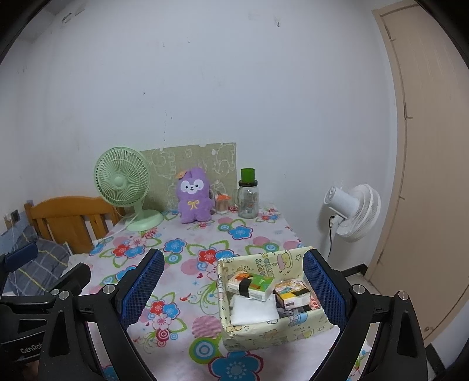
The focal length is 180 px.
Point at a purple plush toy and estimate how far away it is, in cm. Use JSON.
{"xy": [194, 205], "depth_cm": 66.6}
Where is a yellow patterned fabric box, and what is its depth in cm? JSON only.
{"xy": [284, 265], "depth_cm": 34.3}
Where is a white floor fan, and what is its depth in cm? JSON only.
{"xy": [357, 208], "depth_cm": 67.3}
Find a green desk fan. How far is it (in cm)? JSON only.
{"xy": [121, 170], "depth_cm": 50.5}
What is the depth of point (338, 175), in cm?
83.2
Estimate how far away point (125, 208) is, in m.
0.778
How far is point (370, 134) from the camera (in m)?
0.764
